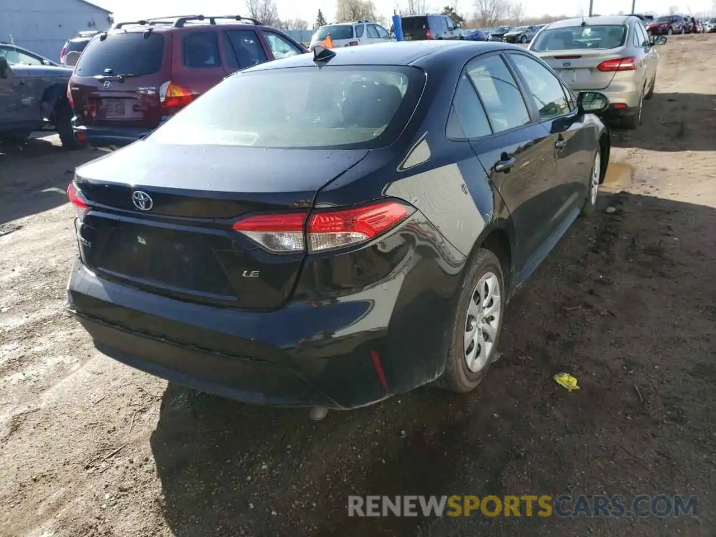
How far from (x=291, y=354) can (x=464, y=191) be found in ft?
3.67

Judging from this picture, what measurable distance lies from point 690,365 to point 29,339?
4.01m

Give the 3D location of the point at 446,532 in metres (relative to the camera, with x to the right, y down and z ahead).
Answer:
(0.34, 1.02, 2.14)

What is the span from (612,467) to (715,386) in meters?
0.91

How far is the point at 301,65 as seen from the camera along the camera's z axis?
3.17m

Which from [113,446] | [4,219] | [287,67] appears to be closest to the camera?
[113,446]

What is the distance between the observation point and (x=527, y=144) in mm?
3293

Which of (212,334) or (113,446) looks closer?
(212,334)

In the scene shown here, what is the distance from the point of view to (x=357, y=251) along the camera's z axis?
6.64 feet

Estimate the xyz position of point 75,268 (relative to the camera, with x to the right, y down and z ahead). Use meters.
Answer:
(-1.36, 0.00, 2.67)

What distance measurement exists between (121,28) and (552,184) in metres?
6.23

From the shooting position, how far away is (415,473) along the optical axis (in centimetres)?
242

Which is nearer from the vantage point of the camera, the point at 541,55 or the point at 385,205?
the point at 385,205

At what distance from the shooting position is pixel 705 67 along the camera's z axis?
55.3ft

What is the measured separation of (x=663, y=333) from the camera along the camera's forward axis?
3367 mm

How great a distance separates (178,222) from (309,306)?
0.61 m

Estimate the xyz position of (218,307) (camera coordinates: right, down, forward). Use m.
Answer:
(-0.55, 0.15, 2.16)

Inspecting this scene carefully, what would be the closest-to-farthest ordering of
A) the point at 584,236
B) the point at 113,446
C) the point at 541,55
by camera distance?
the point at 113,446 → the point at 584,236 → the point at 541,55

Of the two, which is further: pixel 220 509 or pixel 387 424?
pixel 387 424

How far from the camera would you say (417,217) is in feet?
7.27

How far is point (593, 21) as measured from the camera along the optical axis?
903 centimetres

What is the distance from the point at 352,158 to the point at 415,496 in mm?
1423

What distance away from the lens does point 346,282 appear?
6.68 feet
